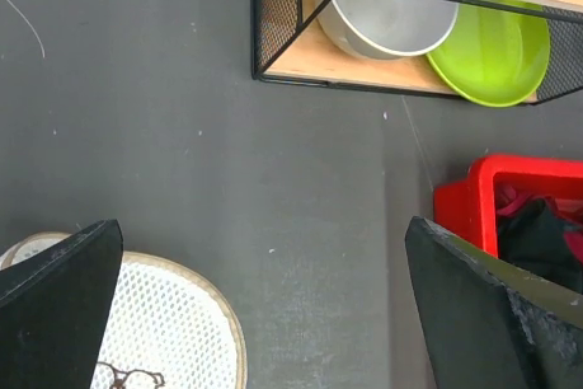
Is the white bowl at (371, 22) positioned to the left or right of the gripper in this frame?
Right, that's it.
The green plate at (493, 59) - right of the hand or not? Answer yes or no.
yes
With 12cm more along my pointing direction, would I still be short of the white bowl at (371, 22)? Answer yes or no.
yes
How far is the green plate from me, looking through this camera (centimeters)?
That's 47.0cm.
